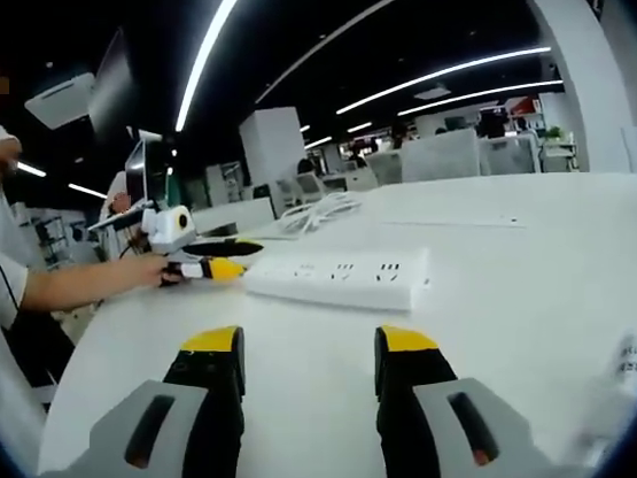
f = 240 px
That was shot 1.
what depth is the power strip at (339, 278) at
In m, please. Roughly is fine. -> 0.2 m
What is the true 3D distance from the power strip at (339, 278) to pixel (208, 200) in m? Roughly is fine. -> 5.7 m
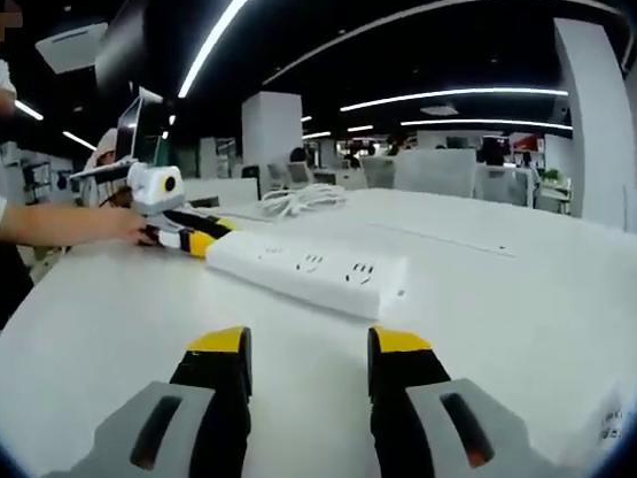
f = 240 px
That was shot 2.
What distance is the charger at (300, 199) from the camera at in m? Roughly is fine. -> 0.6 m
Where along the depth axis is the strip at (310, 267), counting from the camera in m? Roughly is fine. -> 0.2 m
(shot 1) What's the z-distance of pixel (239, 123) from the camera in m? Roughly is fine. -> 5.2 m
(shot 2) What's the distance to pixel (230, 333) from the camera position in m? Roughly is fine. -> 0.1 m
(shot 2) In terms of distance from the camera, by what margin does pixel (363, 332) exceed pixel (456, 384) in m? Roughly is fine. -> 0.1 m
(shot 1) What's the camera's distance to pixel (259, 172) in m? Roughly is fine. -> 5.0 m
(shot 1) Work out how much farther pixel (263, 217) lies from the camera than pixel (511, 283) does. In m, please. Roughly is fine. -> 2.1 m
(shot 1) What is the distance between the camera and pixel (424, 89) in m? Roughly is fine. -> 4.6 m
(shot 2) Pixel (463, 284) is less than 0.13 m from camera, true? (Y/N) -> N
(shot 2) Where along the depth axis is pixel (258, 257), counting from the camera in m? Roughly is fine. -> 0.2 m
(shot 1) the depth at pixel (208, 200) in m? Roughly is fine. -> 5.2 m
